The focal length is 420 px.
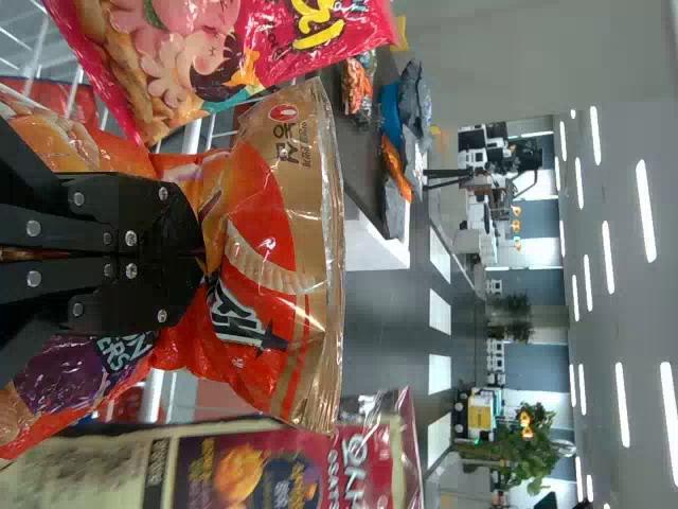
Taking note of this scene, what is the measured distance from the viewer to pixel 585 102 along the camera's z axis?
6.053ft

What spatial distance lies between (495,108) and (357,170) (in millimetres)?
1083

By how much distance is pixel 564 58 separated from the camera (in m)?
1.665

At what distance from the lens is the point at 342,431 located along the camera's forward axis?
0.727ft

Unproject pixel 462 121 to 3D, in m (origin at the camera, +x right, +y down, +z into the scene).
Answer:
(0.596, -0.657, 2.091)

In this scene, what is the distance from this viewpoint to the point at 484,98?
1925mm

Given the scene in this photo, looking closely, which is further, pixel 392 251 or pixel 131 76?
pixel 392 251

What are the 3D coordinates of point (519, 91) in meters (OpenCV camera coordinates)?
(0.788, -0.720, 1.859)

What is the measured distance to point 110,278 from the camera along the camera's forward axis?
117 mm

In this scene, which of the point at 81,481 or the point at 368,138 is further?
the point at 368,138

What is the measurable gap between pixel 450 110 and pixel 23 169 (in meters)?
2.142

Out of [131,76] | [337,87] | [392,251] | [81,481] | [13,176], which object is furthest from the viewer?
[392,251]

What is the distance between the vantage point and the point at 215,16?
0.258 metres

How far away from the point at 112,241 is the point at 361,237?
169.5 centimetres

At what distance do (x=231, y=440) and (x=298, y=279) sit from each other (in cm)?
12.9

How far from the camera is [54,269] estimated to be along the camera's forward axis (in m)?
0.101

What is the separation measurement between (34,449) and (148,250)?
5.35 inches

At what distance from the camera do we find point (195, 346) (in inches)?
5.87

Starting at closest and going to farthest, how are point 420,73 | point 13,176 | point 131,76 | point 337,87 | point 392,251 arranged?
point 13,176 < point 131,76 < point 337,87 < point 420,73 < point 392,251

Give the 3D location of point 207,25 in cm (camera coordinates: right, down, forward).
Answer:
(-8.5, -14.1, 25.8)

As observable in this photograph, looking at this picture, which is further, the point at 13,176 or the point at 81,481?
the point at 81,481

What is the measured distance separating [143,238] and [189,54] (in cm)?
18.4

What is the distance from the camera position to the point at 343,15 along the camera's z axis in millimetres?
298
